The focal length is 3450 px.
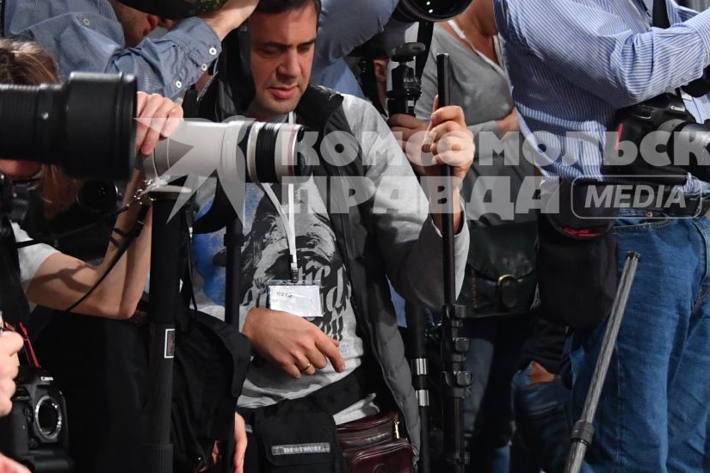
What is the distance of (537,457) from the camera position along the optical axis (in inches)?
240

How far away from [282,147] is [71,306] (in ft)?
1.49

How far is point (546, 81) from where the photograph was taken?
5739 millimetres

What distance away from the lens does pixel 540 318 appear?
5.72 metres

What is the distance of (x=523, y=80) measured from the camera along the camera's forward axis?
5.78 m

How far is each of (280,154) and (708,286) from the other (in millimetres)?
1898

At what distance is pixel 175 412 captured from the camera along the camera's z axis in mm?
4420

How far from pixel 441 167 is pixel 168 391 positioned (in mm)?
859

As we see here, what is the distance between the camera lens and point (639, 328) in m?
5.47

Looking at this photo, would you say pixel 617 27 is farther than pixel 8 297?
Yes

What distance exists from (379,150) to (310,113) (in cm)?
14

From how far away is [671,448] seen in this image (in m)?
5.67

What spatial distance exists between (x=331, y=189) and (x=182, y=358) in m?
0.74

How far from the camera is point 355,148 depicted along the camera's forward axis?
5091 mm

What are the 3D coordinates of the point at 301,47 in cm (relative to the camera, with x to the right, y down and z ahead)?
(-8, -28, 503)

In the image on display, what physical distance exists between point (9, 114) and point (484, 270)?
103 inches

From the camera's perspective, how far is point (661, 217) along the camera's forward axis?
5.60 meters

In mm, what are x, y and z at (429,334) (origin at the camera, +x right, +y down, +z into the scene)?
(121, 159, 5557)

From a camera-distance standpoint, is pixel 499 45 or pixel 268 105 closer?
pixel 268 105

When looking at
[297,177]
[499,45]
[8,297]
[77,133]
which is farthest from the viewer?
[499,45]

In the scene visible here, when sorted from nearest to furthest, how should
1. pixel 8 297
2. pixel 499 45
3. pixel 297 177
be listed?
pixel 8 297
pixel 297 177
pixel 499 45

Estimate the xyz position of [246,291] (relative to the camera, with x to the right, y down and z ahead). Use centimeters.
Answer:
(-16, 8, 497)
